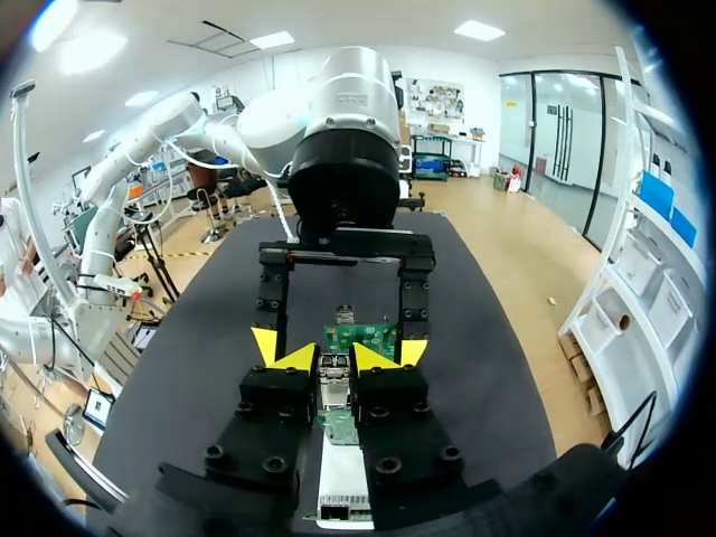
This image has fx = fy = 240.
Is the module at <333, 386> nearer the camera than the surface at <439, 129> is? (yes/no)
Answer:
yes
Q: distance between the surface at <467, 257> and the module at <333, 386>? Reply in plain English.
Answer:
A straight line from the surface at <467, 257> to the module at <333, 386> would be 47.3cm long.
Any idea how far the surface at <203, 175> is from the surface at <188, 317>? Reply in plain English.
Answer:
As the crow flies, the surface at <203, 175> to the surface at <188, 317> is 222.8cm.
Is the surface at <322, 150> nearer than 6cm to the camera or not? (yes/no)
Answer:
no
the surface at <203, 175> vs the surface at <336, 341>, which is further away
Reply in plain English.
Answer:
Between the surface at <203, 175> and the surface at <336, 341>, the more distant from the lens is the surface at <203, 175>.
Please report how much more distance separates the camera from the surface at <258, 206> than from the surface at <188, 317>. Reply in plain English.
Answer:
The distance from the camera to the surface at <258, 206> minus the distance to the surface at <188, 317> comes out to 250.0cm.
